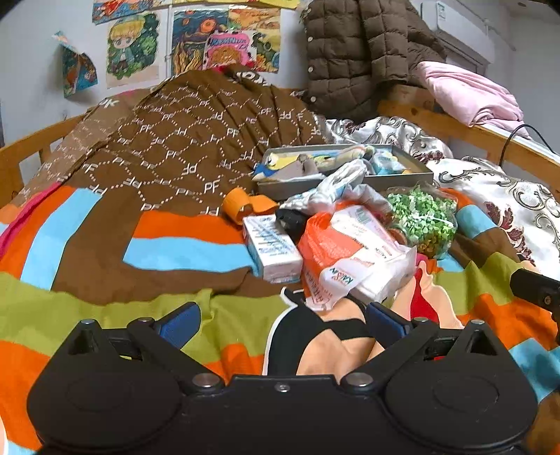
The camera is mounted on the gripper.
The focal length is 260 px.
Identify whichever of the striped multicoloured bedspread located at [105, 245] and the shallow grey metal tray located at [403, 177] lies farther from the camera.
shallow grey metal tray
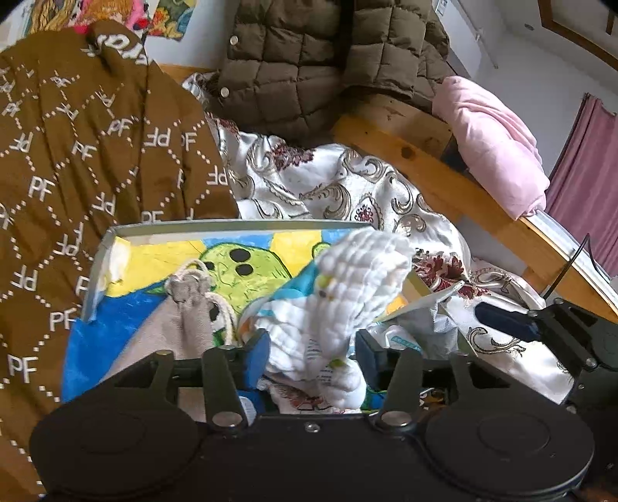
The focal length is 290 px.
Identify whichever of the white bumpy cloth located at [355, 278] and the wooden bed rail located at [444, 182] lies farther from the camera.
wooden bed rail
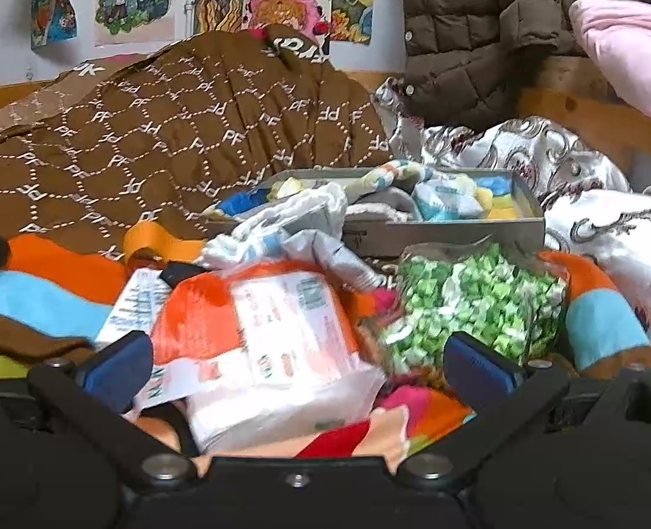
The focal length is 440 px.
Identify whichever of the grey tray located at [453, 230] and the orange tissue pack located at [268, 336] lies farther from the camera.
grey tray
